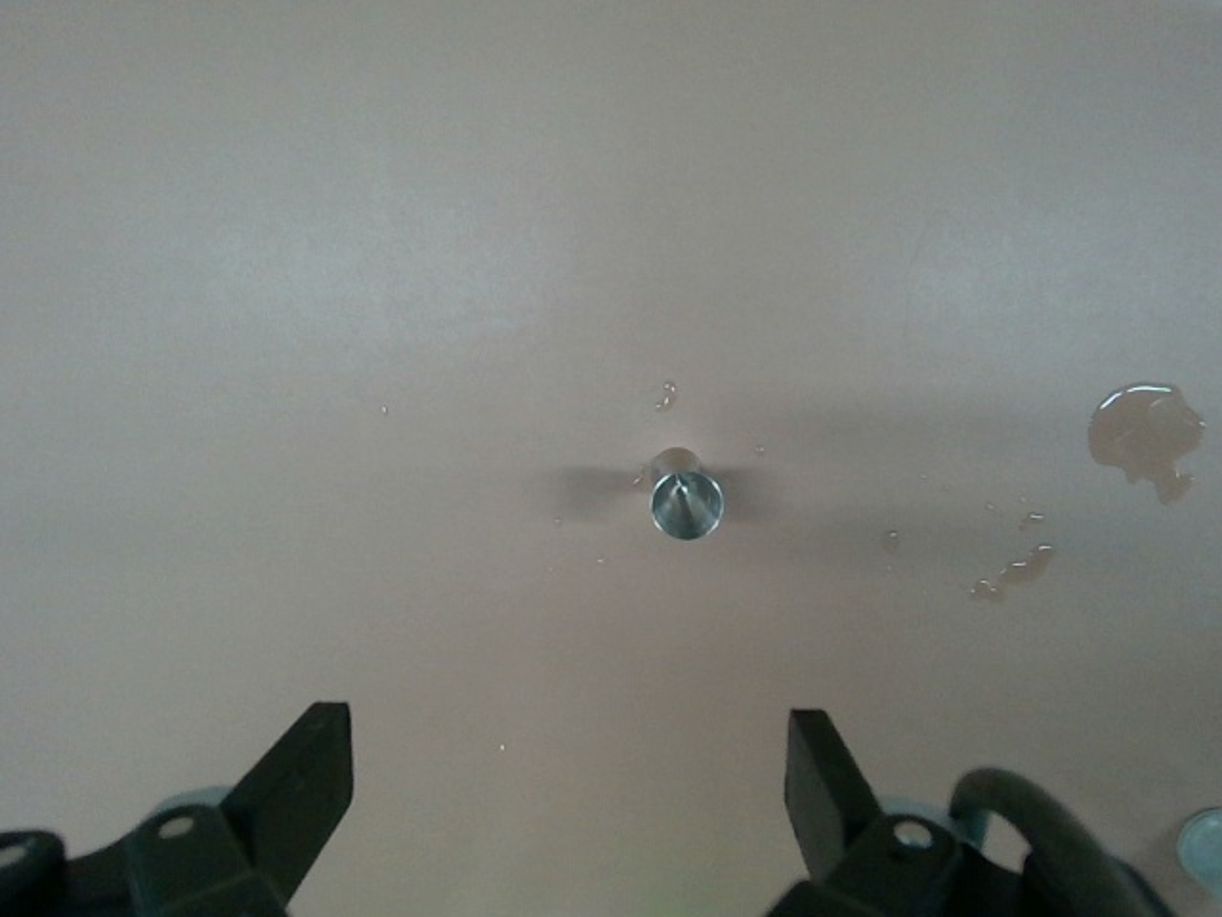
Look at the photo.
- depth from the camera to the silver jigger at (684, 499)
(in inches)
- Roughly 20.4 in.
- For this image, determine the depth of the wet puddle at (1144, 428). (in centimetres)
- Roughly 59.9 cm.
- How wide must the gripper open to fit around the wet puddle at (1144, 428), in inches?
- Roughly 3.4 in.
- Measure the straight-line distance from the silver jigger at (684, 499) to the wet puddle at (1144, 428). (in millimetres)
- Roughly 396 mm.
